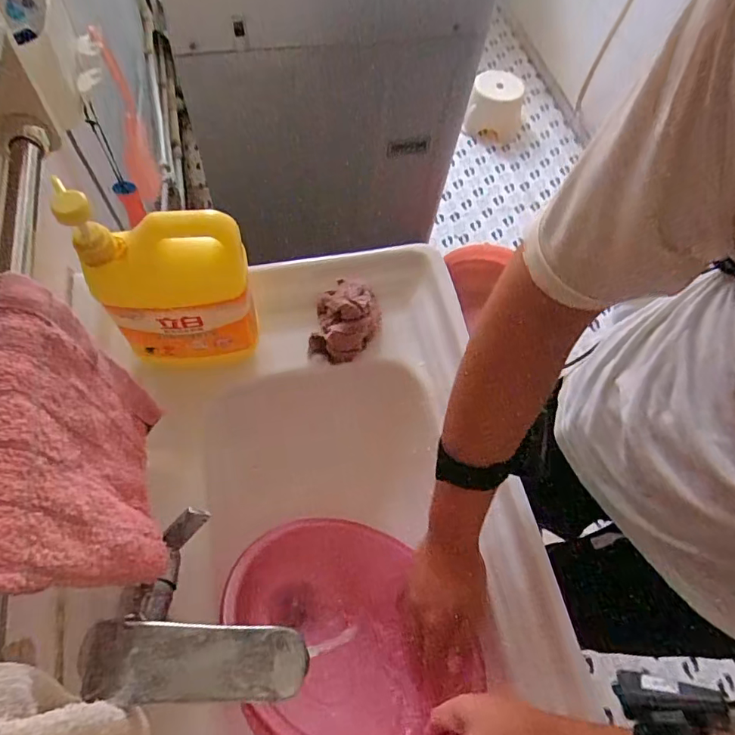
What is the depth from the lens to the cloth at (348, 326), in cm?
62.7
